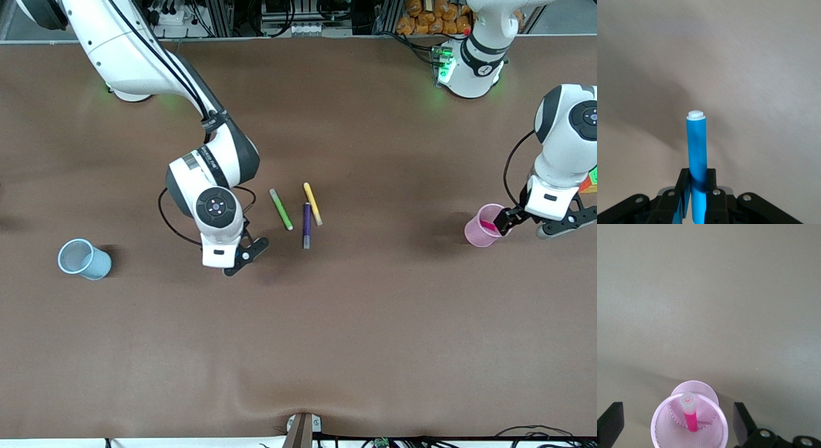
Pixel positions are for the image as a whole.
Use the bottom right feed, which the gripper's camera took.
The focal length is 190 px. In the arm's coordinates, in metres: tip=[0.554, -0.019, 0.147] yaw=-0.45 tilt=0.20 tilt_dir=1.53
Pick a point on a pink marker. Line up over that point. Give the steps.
Pink marker: pixel (690, 416)
Going straight down, the gripper lands at: (683, 405)
Gap right in the image ~ 0.006 m
Gap up in the image ~ -0.018 m
Image right, in the arm's axes = (cos(yaw), sin(yaw)) = (cos(-0.45), sin(-0.45)) = (0.900, -0.435)
Image up, in the arm's axes = (-sin(yaw), cos(yaw)) = (0.435, 0.900)
Move = gap right * image right + gap up * image up = 0.006 * (0.900, -0.435) + (-0.018) * (0.435, 0.900) = (-0.002, -0.019) m
New position = tip + move = (0.554, -0.019) + (-0.002, -0.019) = (0.552, -0.038) m
Distance to move = sqrt((-0.002)**2 + (-0.019)**2) = 0.019 m
Lined up to begin with (within 0.02 m)? 0.019 < 0.02, so yes
